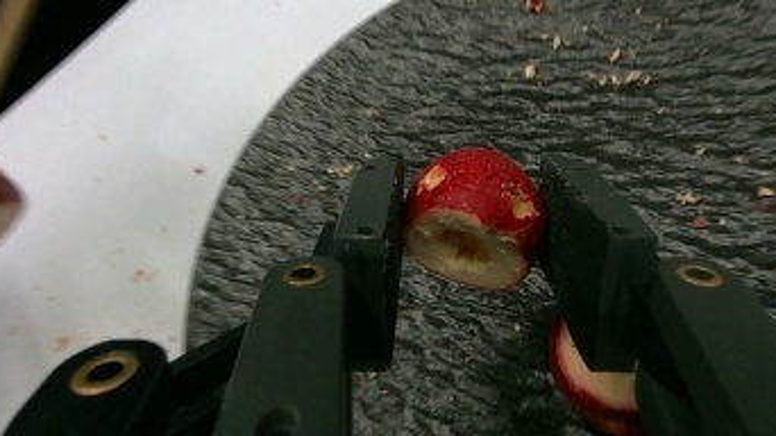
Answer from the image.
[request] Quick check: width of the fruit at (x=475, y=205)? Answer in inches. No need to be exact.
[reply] 1 inch
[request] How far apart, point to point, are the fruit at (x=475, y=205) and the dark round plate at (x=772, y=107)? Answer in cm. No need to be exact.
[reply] 9 centimeters
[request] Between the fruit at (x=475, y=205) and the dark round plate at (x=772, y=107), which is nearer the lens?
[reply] the fruit
